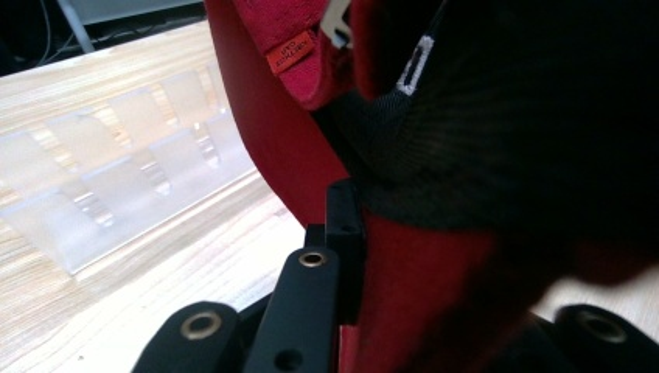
Of the pair point [313, 305] and point [126, 356], the one farther out is point [126, 356].
The distance between the lens and point [145, 330] is 21.8cm.
Point [145, 330] and point [126, 356] sit about 1.9cm from each other.
The distance separating point [313, 305] and point [140, 341] is roughly 20.6cm.
Point [140, 341] lies at roughly 21.1cm from the camera.
